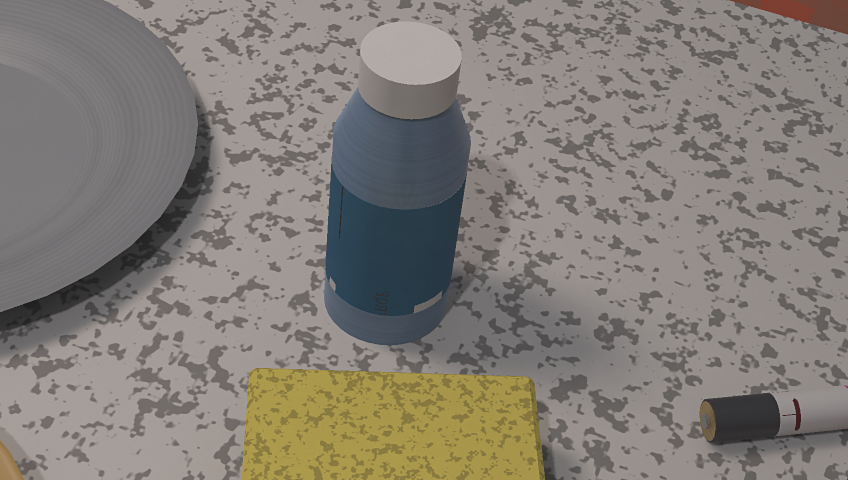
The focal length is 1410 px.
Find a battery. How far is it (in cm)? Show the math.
Location: (774, 414)
Edges: (772, 392), (777, 435)
Size in the image = √((777 - 772)² + (435 - 392)²) = 43 px
True size ≈ 1.4 cm
Distance from the camera = focal length × true size / size in the image = 1410 × 1.4 / 43 = 45.9 cm
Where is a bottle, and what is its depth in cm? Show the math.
Location: (397, 187)
Edges: (330, 178), (464, 187)
Size in the image = √((464 - 330)² + (187 - 178)²) = 134 px
True size ≈ 4.2 cm
Distance from the camera = focal length × true size / size in the image = 1410 × 4.2 / 134 = 44.2 cm
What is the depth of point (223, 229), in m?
0.509
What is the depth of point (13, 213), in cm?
50.0
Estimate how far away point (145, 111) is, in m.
0.531
